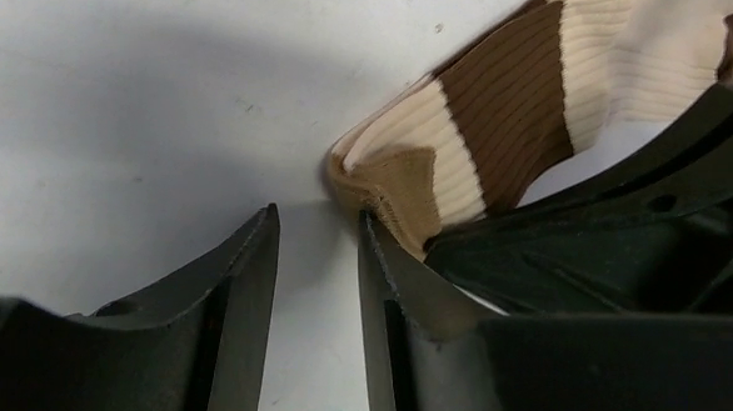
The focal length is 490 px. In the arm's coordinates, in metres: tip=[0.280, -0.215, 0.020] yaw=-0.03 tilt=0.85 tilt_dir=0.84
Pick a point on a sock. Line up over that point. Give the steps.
Sock: pixel (622, 39)
Spot straight below the gripper: (295, 208)
Gap right in the picture ≈ 0.156 m
Gap up in the picture ≈ 0.054 m
Picture right, in the arm's axes = (cos(yaw), sin(yaw)) = (cos(-0.03), sin(-0.03)) = (1.000, -0.030)
Picture up, in the arm's axes = (-sin(yaw), cos(yaw)) = (0.030, 1.000)
Move = gap right * picture right + gap up * picture up = 0.156 * (1.000, -0.030) + 0.054 * (0.030, 1.000) = (0.158, 0.049) m
Target = tip + move = (0.280, -0.215) + (0.158, 0.049) = (0.438, -0.166) m
Length of the move = sqrt(0.158^2 + 0.049^2) = 0.165 m
Lined up before moving (within 0.02 m)? 0.165 >= 0.02, so no
